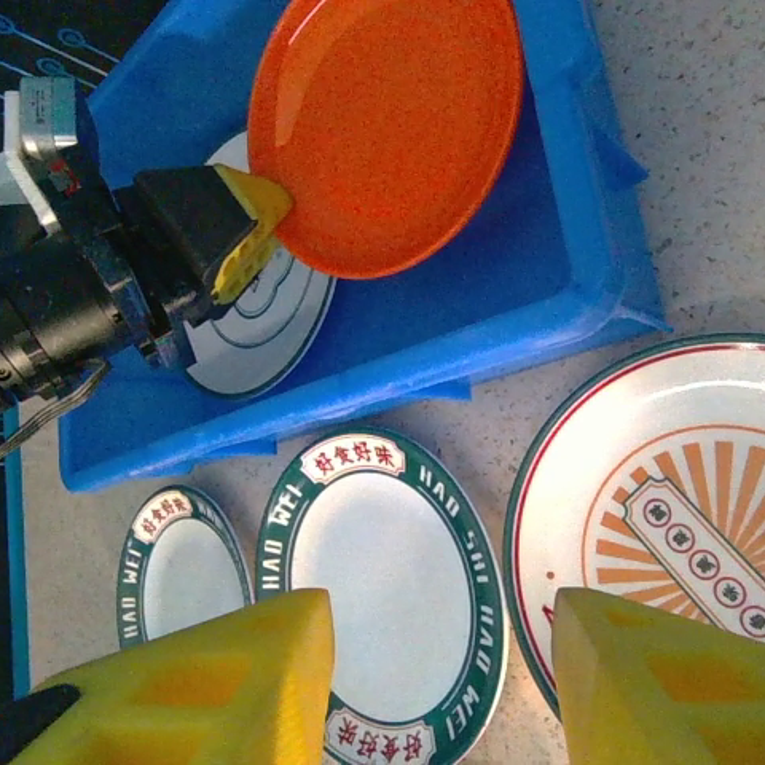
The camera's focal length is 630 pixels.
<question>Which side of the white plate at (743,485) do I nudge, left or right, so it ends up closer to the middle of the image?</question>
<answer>right</answer>
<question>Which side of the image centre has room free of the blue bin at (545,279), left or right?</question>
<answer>left</answer>
